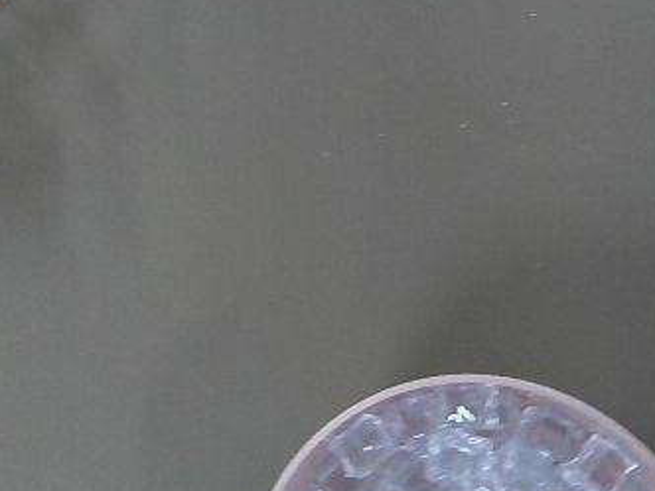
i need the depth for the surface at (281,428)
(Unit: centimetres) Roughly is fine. Approximately 50 cm.
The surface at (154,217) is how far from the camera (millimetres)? I'd say 512 mm.
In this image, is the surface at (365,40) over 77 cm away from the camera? no
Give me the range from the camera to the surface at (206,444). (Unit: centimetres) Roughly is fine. Approximately 51 cm.
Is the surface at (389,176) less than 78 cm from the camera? yes
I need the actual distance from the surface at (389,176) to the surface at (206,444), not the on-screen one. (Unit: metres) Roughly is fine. 0.18 m
